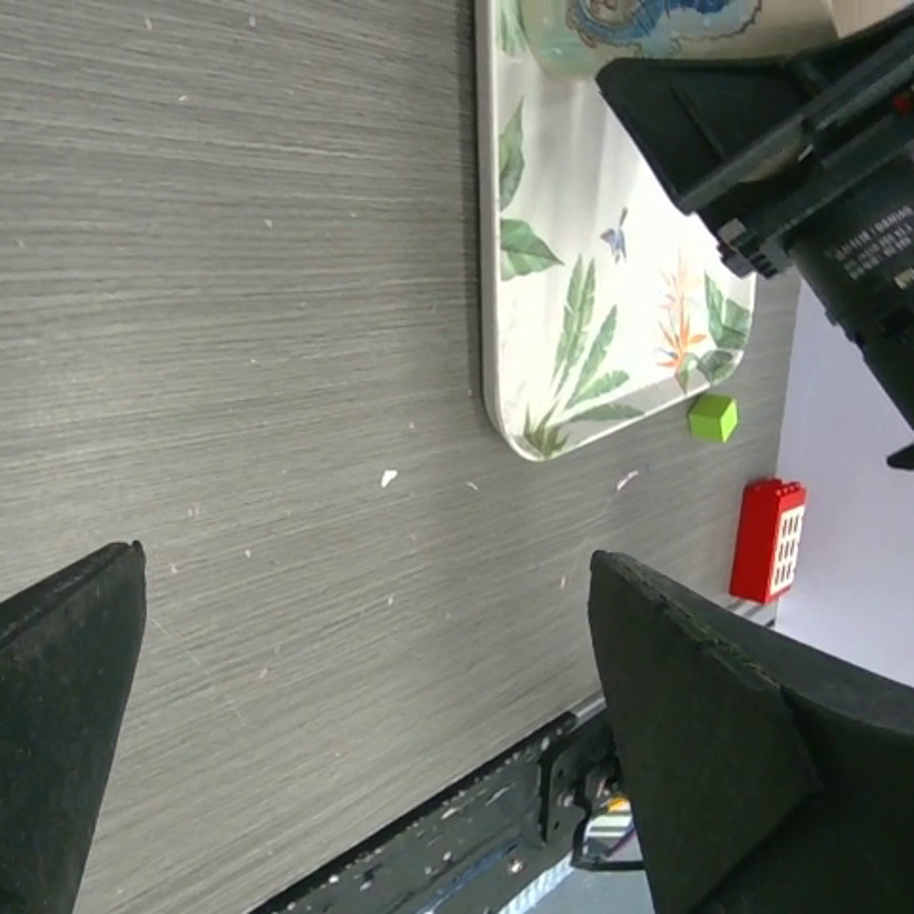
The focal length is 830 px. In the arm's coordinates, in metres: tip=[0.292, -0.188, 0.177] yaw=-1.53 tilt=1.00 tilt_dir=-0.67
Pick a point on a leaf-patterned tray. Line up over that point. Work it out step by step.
Leaf-patterned tray: at (617, 309)
Where the gripper would land: (10, 455)
Offset right in the picture ≈ 0.360 m
Offset up in the picture ≈ 0.045 m
Picture right, in the arm's axes = (cos(yaw), sin(yaw)) = (cos(-1.53), sin(-1.53)) = (0.041, -0.999)
Picture up, in the arm's axes = (-sin(yaw), cos(yaw)) = (0.999, 0.041)
Move = offset right × picture right + offset up × picture up = 0.360 × (0.041, -0.999) + 0.045 × (0.999, 0.041) = (0.060, -0.358) m
Target = tip + move = (0.292, -0.188) + (0.060, -0.358) = (0.352, -0.546) m
Distance to move = √(0.060² + (-0.358)²) = 0.363 m
Lined up before the move (within 0.02 m)? 0.363 ≥ 0.02, so no
